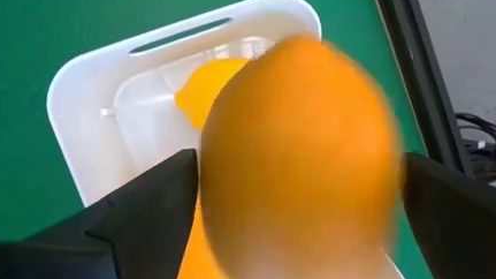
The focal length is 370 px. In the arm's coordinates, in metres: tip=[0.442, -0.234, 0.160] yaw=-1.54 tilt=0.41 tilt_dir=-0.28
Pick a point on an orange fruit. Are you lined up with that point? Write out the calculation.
Orange fruit: pixel (299, 153)
Where the gripper would land: (303, 166)
Gap right in the image: about -0.005 m
Gap up in the image: about 0.006 m
Image right, in the arm's axes = (cos(yaw), sin(yaw)) = (cos(-1.54), sin(-1.54)) = (0.031, -1.000)
Image up, in the arm's axes = (-sin(yaw), cos(yaw)) = (1.000, 0.031)
Move = gap right * image right + gap up * image up = -0.005 * (0.031, -1.000) + 0.006 * (1.000, 0.031) = (0.006, 0.005) m
Target = tip + move = (0.442, -0.234) + (0.006, 0.005) = (0.448, -0.229) m
Length of the move = sqrt(0.006^2 + 0.005^2) = 0.008 m
Lined up (within 0.02 m)? 0.008 < 0.02, so yes
